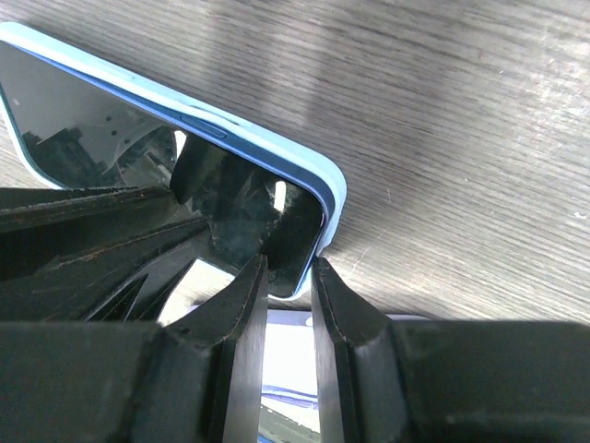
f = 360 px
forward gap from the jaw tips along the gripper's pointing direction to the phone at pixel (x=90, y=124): 4 cm
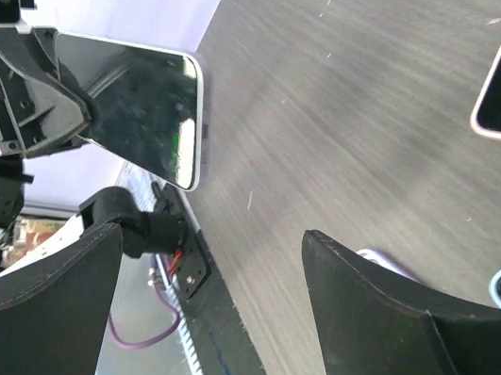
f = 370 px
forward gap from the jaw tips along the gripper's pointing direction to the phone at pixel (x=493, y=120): 11 cm
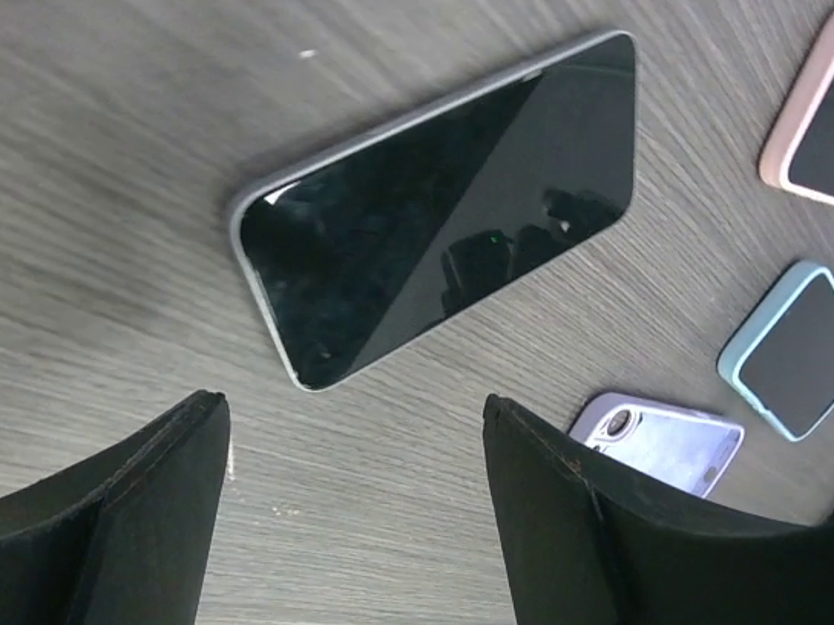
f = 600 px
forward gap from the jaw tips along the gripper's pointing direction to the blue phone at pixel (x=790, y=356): 12 cm
